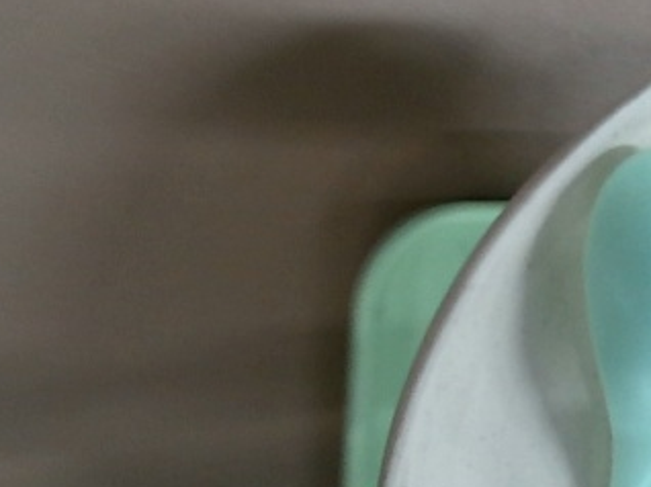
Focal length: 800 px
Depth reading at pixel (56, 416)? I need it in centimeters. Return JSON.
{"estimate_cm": 22.2}

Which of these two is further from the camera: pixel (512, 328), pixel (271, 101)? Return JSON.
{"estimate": "pixel (271, 101)"}

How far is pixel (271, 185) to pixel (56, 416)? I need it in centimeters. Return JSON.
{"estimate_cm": 8.5}

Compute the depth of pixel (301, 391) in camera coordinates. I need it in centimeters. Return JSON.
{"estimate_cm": 24.2}

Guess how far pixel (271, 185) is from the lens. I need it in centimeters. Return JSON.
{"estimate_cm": 22.3}

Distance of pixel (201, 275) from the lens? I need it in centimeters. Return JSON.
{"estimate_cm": 22.4}

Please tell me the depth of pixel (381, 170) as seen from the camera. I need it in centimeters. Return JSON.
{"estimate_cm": 23.2}

